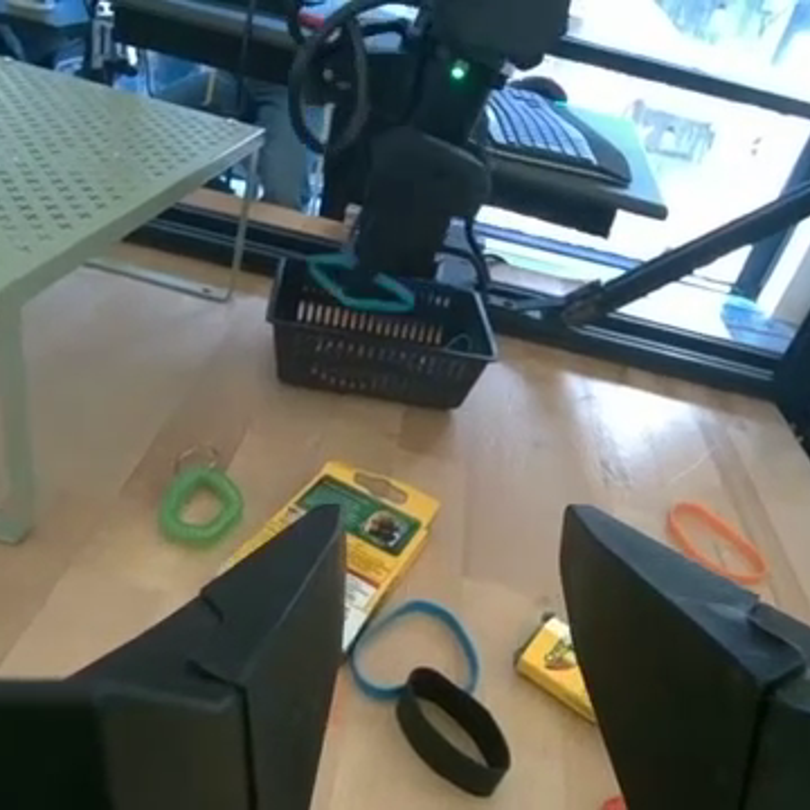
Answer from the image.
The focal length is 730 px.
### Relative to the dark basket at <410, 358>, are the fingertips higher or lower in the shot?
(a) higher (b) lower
(b)

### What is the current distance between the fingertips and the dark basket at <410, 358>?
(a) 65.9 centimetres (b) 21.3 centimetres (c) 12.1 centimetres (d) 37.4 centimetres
(d)

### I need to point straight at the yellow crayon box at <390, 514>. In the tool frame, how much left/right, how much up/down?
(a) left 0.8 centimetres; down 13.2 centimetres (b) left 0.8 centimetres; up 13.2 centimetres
(a)

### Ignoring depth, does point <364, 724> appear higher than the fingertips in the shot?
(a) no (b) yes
(a)

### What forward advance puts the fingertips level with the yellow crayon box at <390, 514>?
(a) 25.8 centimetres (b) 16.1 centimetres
(a)

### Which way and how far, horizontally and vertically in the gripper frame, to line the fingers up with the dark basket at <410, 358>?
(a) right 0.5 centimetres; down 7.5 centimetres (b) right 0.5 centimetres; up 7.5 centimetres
(a)

